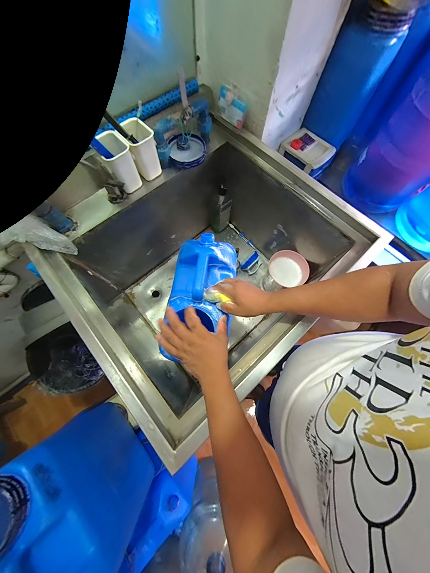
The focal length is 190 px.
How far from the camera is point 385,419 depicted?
6.59 inches

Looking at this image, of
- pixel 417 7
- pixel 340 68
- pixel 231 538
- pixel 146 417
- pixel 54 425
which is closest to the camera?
pixel 231 538

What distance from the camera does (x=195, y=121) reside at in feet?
1.83

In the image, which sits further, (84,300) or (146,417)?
(84,300)

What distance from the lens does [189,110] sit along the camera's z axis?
49.3cm

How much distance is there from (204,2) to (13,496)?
1.12 m

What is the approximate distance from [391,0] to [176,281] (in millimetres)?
831

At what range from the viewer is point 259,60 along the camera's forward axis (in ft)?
1.50

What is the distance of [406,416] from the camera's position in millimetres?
156

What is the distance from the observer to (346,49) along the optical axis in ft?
1.70

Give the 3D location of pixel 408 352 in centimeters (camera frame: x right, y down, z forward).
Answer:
(18.8, 6.4, 18.2)

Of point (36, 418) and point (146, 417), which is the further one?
point (36, 418)

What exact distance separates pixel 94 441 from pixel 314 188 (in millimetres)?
938

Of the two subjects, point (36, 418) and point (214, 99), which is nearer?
point (214, 99)

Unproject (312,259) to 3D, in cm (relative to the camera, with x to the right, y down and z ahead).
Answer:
(35.0, -9.6, 67.5)

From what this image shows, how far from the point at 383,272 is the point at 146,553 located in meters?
1.11

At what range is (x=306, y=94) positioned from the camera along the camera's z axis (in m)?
0.59

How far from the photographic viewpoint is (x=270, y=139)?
0.62 meters

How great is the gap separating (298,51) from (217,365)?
753 millimetres

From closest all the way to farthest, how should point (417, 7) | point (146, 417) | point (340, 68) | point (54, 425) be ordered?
1. point (146, 417)
2. point (417, 7)
3. point (340, 68)
4. point (54, 425)

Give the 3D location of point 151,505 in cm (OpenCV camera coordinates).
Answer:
(-23.7, 81.9, 70.3)

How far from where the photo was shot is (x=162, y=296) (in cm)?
84.8

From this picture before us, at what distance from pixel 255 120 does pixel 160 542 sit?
1435mm
